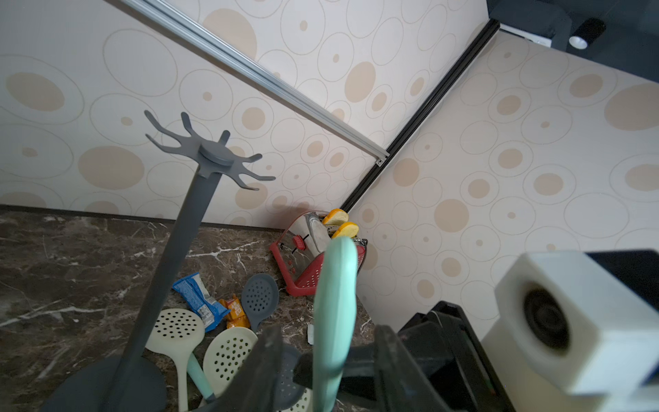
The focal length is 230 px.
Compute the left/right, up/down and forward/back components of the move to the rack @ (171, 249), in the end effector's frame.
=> 14.5 centimeters to the left, then 4.4 centimeters down, then 11.2 centimeters forward
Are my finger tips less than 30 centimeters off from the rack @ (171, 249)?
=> yes
